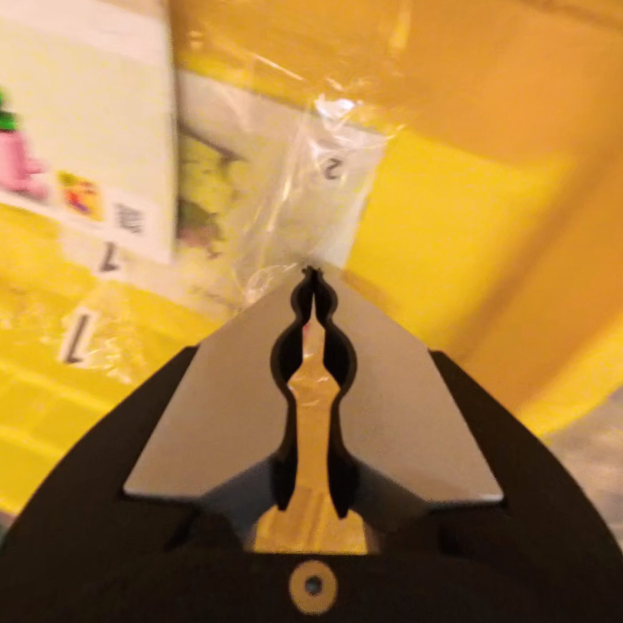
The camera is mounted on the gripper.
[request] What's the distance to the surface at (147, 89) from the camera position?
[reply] 4.5 in.
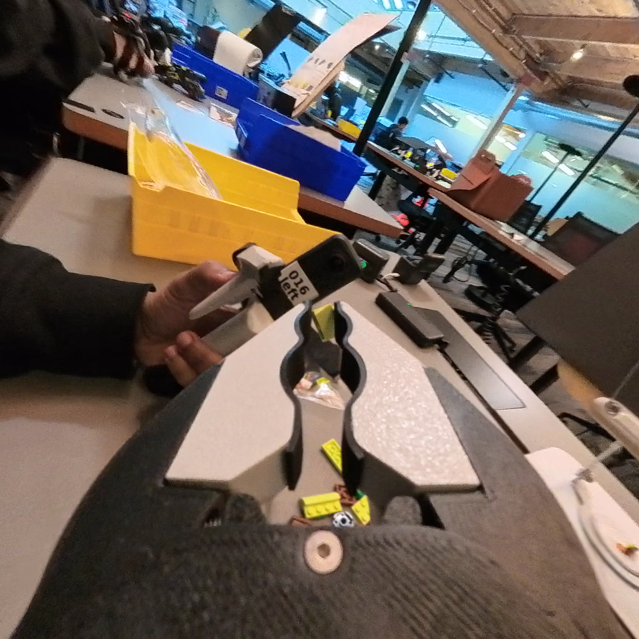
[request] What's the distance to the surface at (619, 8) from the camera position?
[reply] 166.7 in.
